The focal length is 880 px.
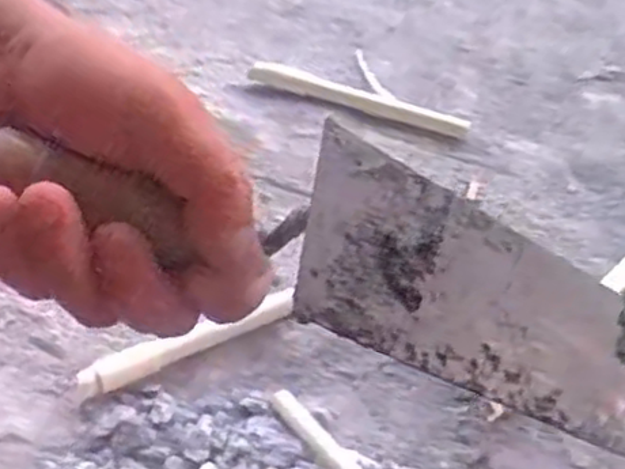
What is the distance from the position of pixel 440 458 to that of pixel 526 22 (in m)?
0.602

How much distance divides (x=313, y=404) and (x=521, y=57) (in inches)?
20.72

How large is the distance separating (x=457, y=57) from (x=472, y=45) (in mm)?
22

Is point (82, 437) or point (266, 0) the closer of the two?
point (82, 437)

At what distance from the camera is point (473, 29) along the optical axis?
3.426ft

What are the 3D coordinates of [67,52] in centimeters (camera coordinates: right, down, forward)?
(-8.5, -6.3, 30.1)

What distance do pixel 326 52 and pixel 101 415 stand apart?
54.0 centimetres

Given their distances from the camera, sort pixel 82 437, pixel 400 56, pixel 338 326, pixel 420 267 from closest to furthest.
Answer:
pixel 338 326
pixel 420 267
pixel 82 437
pixel 400 56

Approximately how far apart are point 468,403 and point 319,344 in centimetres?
12.7

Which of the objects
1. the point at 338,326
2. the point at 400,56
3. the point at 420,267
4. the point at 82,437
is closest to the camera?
the point at 338,326

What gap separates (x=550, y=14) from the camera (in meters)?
1.058

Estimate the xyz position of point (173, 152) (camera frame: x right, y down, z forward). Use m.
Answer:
(-0.047, -0.027, 0.293)

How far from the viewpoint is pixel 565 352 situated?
1.059ft

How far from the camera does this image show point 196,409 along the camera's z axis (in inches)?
26.65

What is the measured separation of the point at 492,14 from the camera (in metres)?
1.050

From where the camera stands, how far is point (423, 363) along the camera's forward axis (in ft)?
0.935

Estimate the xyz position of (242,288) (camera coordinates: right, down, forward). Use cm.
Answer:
(-2.4, 1.9, 30.3)

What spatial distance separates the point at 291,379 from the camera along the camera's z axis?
0.703 metres

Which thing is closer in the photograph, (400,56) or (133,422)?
(133,422)

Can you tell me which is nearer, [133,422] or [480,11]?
[133,422]

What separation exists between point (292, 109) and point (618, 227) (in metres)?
0.352

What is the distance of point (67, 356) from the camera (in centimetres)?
70.6

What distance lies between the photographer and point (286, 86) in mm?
963
